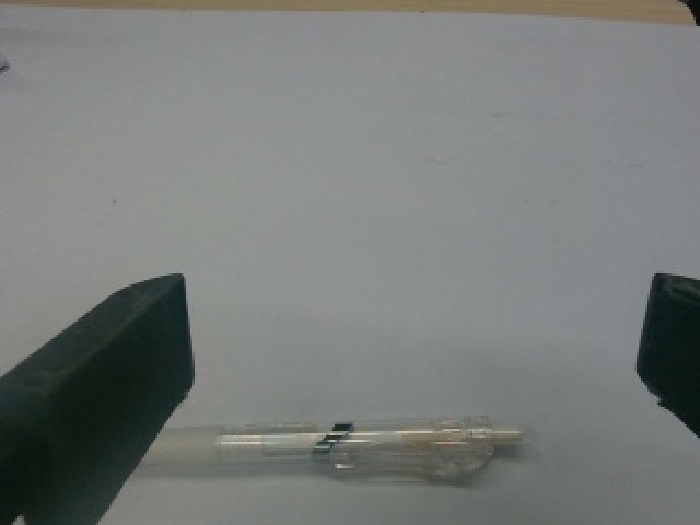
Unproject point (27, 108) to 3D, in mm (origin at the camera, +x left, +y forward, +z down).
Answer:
(217, 327, -104)

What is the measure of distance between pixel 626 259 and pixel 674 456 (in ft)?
0.266

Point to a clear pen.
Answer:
[364, 447]

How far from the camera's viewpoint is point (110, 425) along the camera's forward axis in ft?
0.234

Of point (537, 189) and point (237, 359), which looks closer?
point (237, 359)

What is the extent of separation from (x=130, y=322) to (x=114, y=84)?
31.8cm

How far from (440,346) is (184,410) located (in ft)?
0.316

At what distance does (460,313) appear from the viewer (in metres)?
0.187

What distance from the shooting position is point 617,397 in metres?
0.159

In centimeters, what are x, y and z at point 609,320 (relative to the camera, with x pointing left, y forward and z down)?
(-9.9, 17.8, 2.2)

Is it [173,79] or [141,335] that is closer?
[141,335]

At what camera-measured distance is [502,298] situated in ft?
0.620

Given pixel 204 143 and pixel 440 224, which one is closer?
pixel 440 224

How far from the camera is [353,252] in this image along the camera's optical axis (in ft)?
0.698

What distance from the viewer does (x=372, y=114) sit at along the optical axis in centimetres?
27.8

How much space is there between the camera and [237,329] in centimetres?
19.4

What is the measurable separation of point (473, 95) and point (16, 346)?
26.3cm

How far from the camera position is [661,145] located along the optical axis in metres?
0.236
